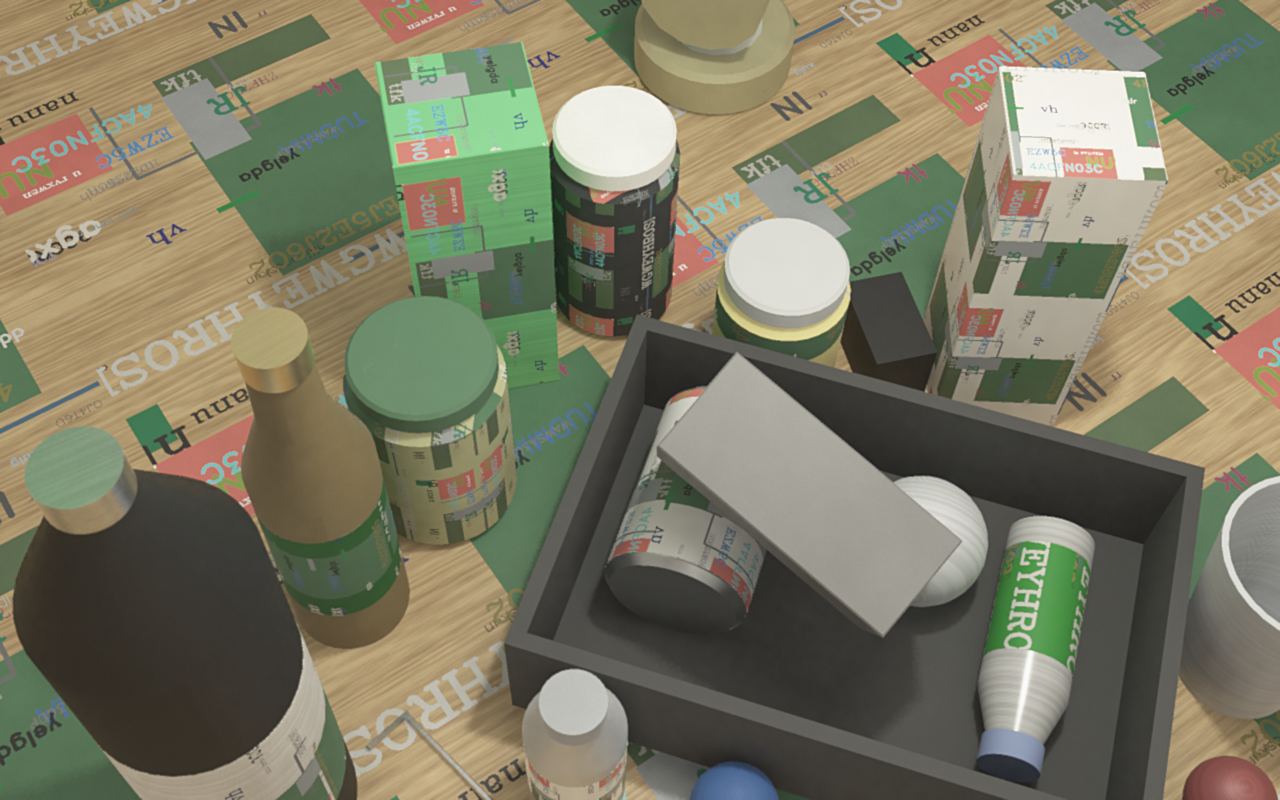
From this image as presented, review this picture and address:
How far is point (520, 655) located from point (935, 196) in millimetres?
428

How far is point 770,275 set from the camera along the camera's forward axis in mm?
771

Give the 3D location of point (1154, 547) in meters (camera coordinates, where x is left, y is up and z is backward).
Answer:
(-0.268, -0.077, -0.770)

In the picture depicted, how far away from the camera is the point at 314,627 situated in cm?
74.7

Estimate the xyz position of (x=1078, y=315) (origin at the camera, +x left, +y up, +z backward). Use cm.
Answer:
(-22.4, 4.3, -75.6)

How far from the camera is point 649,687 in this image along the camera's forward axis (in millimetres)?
673

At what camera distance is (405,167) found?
0.68 metres

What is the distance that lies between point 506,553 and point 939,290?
28.3cm

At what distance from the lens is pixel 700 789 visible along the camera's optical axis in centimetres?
68.8

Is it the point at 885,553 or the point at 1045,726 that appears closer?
the point at 885,553

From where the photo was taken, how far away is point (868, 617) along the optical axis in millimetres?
649

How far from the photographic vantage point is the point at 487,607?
77.5cm

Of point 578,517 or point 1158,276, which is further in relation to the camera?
point 1158,276

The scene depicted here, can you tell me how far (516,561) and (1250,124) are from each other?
57.4 centimetres

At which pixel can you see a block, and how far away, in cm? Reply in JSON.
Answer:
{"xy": [807, 497], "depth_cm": 65.4}

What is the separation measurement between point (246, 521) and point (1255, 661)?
46.1 cm

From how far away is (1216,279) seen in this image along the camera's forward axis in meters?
0.91

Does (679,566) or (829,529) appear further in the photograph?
(679,566)
